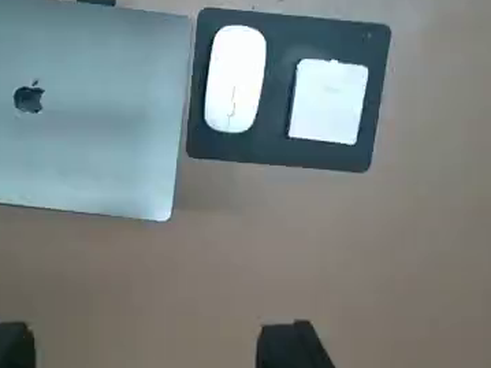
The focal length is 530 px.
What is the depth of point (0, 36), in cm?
52.6
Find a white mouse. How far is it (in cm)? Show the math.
Location: (233, 78)
Endpoints: (227, 131), (242, 27)
Size in the image = sqrt((242 - 227)^2 + (131 - 27)^2) = 105 px
Actual size: about 11.0 cm
Depth = focal length * actual size / size in the image = 530 * 11.0 / 105 = 55.5 cm
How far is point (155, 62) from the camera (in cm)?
53.2
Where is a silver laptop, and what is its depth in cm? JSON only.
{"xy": [25, 115], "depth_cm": 51.6}
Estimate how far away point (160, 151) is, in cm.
51.9
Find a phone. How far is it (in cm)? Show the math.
Location: (327, 101)
Endpoints: (322, 141), (333, 61)
Size in the image = sqrt((333 - 322)^2 + (141 - 61)^2) = 81 px
Actual size: about 8.7 cm
Depth = focal length * actual size / size in the image = 530 * 8.7 / 81 = 56.9 cm
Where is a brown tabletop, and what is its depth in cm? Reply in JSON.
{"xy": [450, 286], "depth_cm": 62.3}
